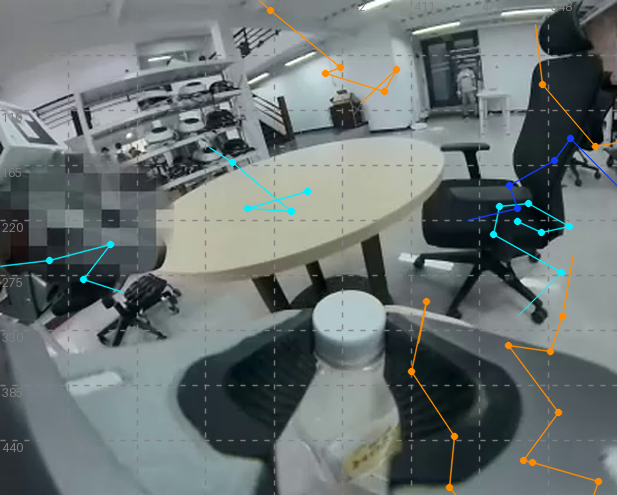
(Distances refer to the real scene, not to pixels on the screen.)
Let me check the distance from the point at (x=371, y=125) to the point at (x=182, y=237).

5.65 meters

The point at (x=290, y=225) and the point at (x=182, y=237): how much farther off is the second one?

0.09 meters

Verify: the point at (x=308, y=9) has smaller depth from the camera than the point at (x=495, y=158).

no

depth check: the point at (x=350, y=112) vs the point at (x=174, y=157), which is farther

the point at (x=350, y=112)

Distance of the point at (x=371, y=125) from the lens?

4.94 meters

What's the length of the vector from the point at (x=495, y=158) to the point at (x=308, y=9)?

3.86 meters

